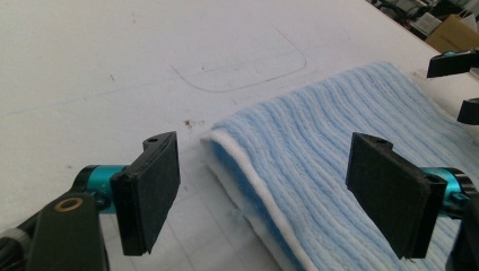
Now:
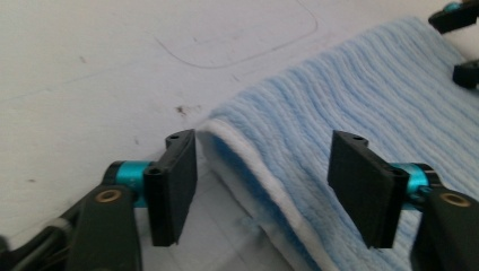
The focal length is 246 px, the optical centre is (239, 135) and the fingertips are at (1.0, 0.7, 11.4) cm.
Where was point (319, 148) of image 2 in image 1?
[298, 161]
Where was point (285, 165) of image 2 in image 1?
[268, 170]
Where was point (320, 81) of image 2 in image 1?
[303, 109]
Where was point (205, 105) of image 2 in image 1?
[207, 121]
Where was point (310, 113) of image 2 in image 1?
[293, 133]
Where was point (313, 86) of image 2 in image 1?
[297, 112]
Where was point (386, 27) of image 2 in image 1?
[364, 69]
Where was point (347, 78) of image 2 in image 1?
[327, 108]
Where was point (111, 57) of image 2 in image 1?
[134, 77]
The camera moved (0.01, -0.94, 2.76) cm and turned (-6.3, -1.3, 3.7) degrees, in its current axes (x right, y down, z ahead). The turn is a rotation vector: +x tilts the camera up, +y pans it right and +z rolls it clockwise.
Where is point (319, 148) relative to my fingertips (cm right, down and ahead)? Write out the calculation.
Match in image 1: (298, 161)
Lens distortion: small
With the camera's turn undone = (298, 161) rotated by (6.3, 1.3, -3.7) degrees = (304, 130)
Parallax in y = 130 - 148 = -18 px
Pixels from centre = 130 - 135 = -5 px
Depth = (focal length × move down - pixels from centre × move ahead) / parallax = (246 × (-0.94) - (-5) × 2.76) / (-18) = (-231.24 - (-13.8)) / (-18) = -217.44 / (-18) = 12.1 cm
Right of the camera = (x - centre x) × depth / focal length = (319 - 239) × 12.1 / 246 = 3.9 cm
Down from the camera = (y - centre y) × depth / focal length = (148 - 135) × 12.1 / 246 = 0.6 cm
Offset = (right, down, depth) - fingertips = (3.9, 0.6, 12.1) - (1.0, 0.7, 11.4) = (2.9, -0.1, 0.7) cm
Would closing now pinch that exact spot? maybe
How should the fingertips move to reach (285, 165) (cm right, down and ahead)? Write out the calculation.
Match in image 1: (268, 170)
Lens distortion: small
With the camera's turn undone = (268, 170) rotated by (6.3, 1.3, -3.7) degrees = (275, 141)
Parallax in y = 141 - 165 = -24 px
Pixels from centre = 141 - 135 = 6 px
Depth = (focal length × move down - pixels from centre × move ahead) / parallax = (246 × (-0.94) - 6 × 2.76) / (-24) = (-231.24 - 16.56) / (-24) = -247.8 / (-24) = 10.3 cm
Right of the camera = (x - centre x) × depth / focal length = (285 - 239) × 10.3 / 246 = 1.9 cm
Down from the camera = (y - centre y) × depth / focal length = (165 - 135) × 10.3 / 246 = 1.3 cm
Offset = (right, down, depth) - fingertips = (1.9, 1.3, 10.3) - (1.0, 0.7, 11.4) = (0.9, 0.6, -1.1) cm
Would closing now pinch that exact spot? yes
